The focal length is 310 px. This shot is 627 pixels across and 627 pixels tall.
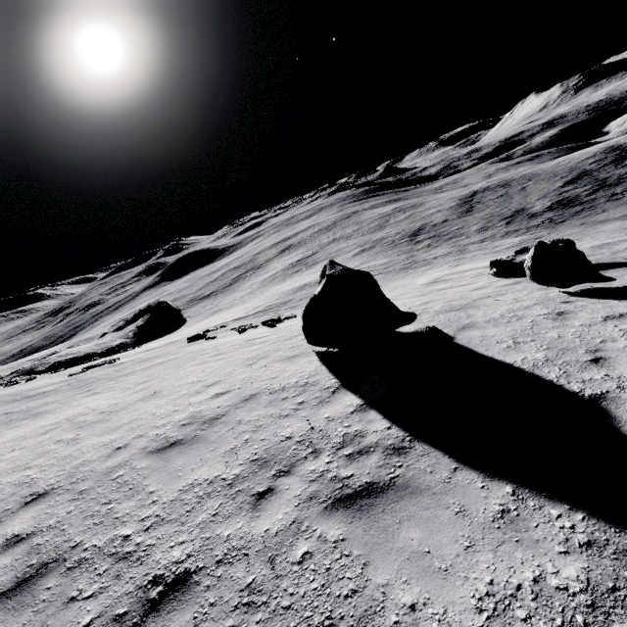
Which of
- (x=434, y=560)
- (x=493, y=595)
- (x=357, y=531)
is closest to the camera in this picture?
(x=493, y=595)

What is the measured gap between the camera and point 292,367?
28.1 feet

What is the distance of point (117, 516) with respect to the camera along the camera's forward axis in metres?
4.66

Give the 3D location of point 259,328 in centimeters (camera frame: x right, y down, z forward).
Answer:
(-314, 88, 1811)

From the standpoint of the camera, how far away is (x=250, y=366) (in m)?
9.68

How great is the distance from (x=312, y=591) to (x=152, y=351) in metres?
20.6

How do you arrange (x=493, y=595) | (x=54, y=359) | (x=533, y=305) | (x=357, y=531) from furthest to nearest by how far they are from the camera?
(x=54, y=359)
(x=533, y=305)
(x=357, y=531)
(x=493, y=595)

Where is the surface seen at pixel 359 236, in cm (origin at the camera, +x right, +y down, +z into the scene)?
(820, -1384, 5641)

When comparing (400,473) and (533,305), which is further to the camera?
(533,305)

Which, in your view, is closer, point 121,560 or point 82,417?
point 121,560

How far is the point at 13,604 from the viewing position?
12.1 feet

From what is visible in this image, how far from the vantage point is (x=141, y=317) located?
164ft

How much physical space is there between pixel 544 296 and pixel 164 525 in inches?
450

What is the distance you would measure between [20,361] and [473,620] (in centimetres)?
8740

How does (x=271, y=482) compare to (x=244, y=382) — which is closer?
(x=271, y=482)

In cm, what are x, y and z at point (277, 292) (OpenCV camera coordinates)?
(-414, -244, 3628)

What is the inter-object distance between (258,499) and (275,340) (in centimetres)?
830

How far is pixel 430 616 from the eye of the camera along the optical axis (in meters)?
2.62

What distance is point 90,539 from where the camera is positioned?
4363 millimetres

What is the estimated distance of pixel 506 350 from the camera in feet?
21.3

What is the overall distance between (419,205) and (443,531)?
214 ft

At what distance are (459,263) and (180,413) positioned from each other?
23142 mm

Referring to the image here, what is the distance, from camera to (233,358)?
37.2 feet
